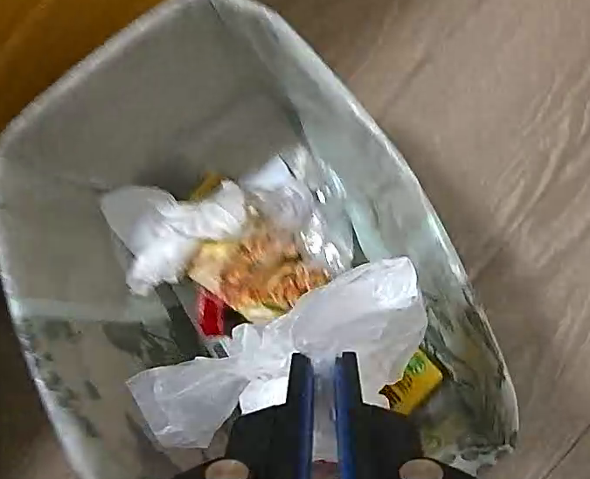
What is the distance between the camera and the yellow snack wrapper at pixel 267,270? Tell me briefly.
14.0 inches or so.
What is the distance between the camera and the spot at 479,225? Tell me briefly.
15.1 inches or so.
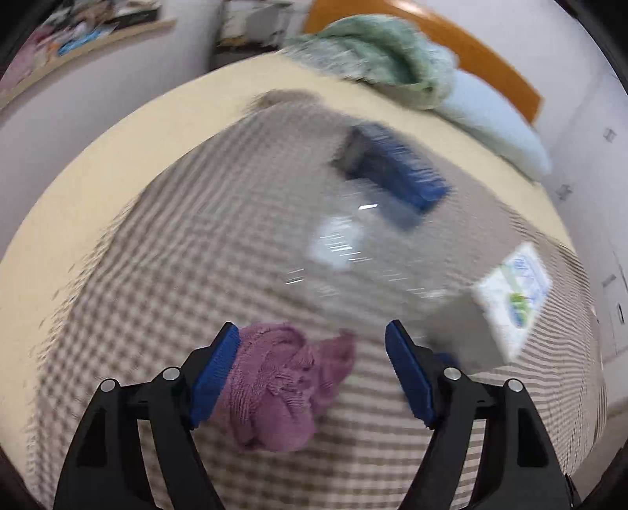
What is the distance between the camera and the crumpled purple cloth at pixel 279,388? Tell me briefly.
4.9 inches or so.
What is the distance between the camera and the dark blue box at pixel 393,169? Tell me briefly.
9.1 inches or so.
